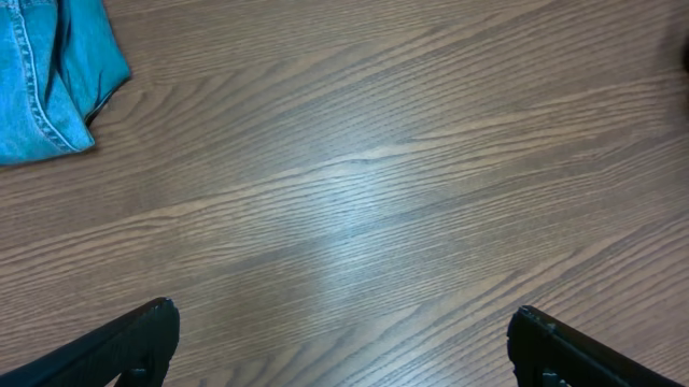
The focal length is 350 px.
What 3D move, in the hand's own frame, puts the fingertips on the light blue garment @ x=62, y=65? left 10.5 inches, up 1.5 inches, forward 10.9 inches
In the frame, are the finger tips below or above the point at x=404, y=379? above
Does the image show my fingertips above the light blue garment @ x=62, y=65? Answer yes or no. no
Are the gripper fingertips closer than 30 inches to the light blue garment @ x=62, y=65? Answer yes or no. yes
